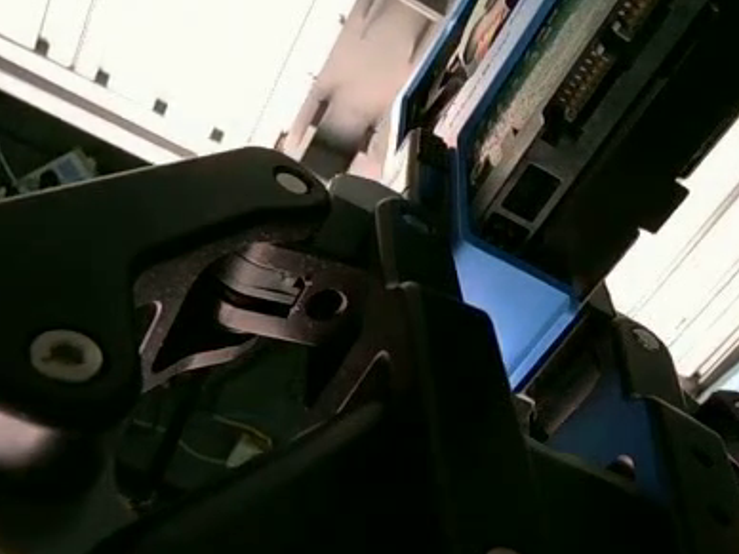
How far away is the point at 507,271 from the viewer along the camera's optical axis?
12.8 centimetres

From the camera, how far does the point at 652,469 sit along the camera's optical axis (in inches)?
3.72

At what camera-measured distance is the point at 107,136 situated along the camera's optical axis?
50.5 cm

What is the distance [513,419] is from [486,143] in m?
0.076

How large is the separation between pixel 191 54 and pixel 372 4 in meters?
0.131

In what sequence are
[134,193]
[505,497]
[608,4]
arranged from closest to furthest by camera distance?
[505,497] < [134,193] < [608,4]

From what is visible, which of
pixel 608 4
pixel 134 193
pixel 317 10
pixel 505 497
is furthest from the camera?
pixel 317 10

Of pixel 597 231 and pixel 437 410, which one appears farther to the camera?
pixel 597 231

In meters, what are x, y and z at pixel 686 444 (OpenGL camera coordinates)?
(0.042, -0.022, -0.097)

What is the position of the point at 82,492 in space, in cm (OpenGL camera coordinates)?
(-2.7, -2.0, -7.2)

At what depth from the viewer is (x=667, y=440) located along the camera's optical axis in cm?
9.7

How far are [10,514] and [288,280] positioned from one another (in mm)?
50

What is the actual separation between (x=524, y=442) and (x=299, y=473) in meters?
0.025

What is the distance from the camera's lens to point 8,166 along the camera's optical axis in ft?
4.741

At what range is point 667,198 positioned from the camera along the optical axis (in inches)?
4.88

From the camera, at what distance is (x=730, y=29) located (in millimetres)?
109

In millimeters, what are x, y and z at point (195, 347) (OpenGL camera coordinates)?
(-24, -10, -107)

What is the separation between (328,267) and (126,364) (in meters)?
0.042

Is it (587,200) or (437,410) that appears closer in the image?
(437,410)

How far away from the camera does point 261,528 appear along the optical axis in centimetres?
6.9

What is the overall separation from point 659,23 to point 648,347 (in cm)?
5.3

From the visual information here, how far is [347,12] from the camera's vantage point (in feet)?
1.471

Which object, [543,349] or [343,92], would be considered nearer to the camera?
[543,349]
